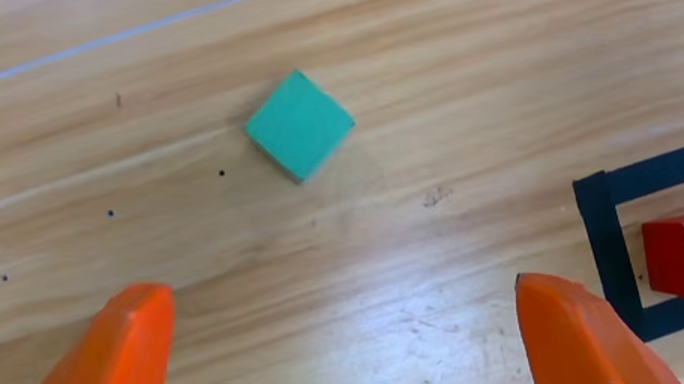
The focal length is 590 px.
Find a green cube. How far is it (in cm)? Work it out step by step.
Position in the image: (302, 123)
Endpoints: (271, 157), (327, 95)
Size in the image = sqrt((327 - 271)^2 + (157 - 95)^2) = 84 px
True size ≈ 4.1 cm
Distance = focal length * true size / size in the image = 590 * 4.1 / 84 = 28.8 cm
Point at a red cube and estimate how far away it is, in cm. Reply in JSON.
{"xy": [672, 273], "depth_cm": 32.0}
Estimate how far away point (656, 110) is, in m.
0.33
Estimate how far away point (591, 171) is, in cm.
33.6
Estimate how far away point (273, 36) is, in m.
0.33
